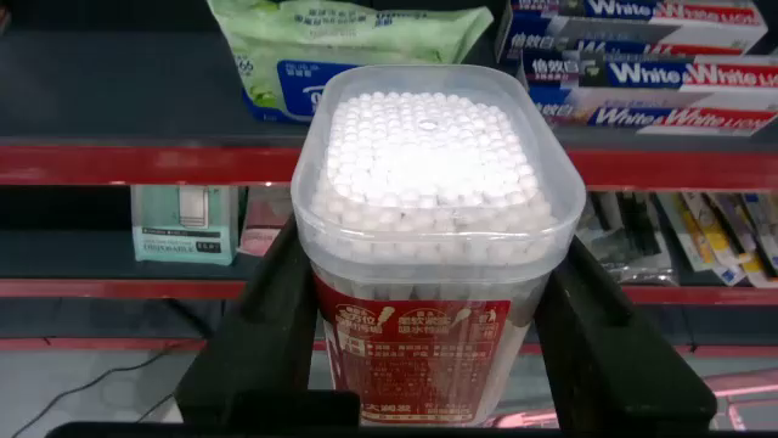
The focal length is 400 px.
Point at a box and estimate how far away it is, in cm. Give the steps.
Pixel: (647, 93)
Edges: (646, 133), (648, 55)
Apparent size = √((648 - 646)² + (133 - 55)²) = 78 px
Actual size ≈ 6.7 cm
Depth = focal length · actual size / apparent size = 400 · 6.7 / 78 = 34.4 cm
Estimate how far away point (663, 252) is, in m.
0.725
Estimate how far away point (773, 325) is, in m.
1.046
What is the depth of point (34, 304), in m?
1.163
